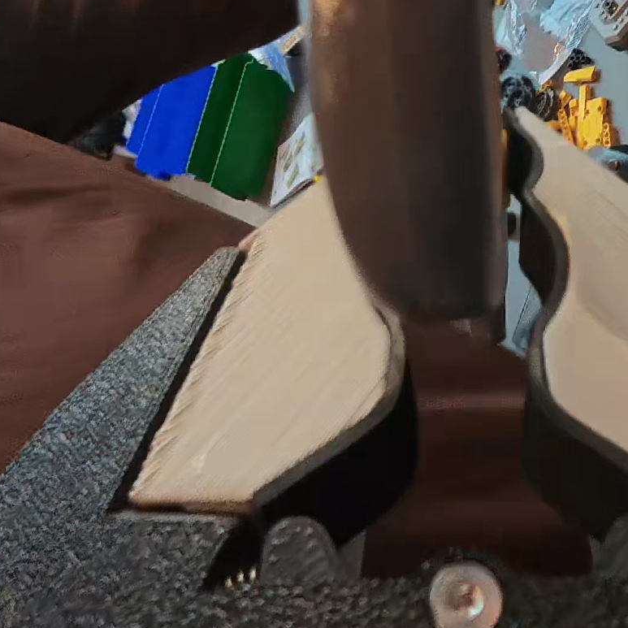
### farther from camera: the point at [123, 129] than the point at [247, 382]? Reply YES or NO.
YES

### Does the point at [400, 285] or the point at [276, 23] sit farther from the camera?
The point at [276, 23]

### Which is nearest the camera out of the point at [301, 109] and the point at [361, 586]?
The point at [361, 586]

### What's the 3D distance the point at [361, 586] to the point at [247, 382]? A rough figure will do.
0.03 m

